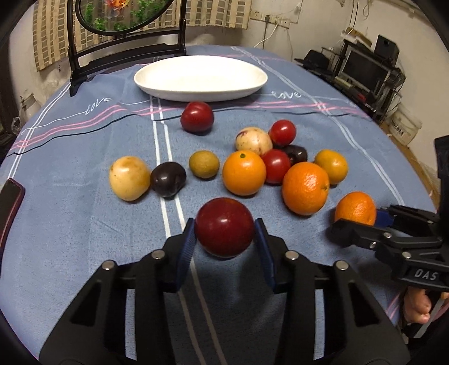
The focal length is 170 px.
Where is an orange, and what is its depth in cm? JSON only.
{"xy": [306, 181], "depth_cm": 12.3}
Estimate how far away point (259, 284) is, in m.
0.104
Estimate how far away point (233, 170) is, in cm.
13.3
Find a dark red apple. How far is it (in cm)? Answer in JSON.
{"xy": [223, 222], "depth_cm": 9.7}
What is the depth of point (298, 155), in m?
0.166
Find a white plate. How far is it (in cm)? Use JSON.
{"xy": [184, 77], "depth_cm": 30.5}
